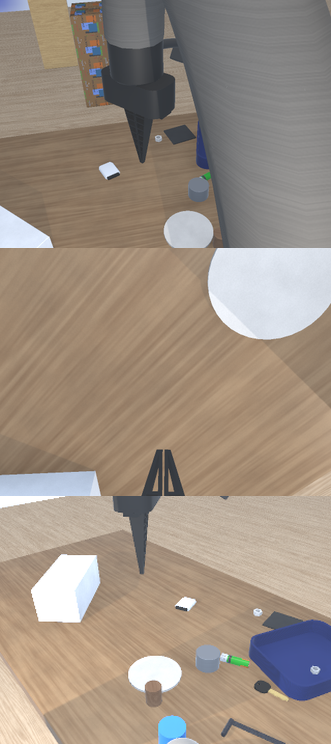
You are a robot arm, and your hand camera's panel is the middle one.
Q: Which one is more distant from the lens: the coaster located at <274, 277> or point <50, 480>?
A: My answer is point <50, 480>.
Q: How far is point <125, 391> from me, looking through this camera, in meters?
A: Somewhere near 0.335 meters.
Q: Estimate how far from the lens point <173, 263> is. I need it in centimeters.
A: Maybe 28.2 centimeters.
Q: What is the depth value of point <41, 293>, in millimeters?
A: Point <41, 293> sits about 293 millimeters away.
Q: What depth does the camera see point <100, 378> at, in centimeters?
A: 32.9 centimeters from the camera.
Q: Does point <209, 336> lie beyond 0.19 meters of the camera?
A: yes
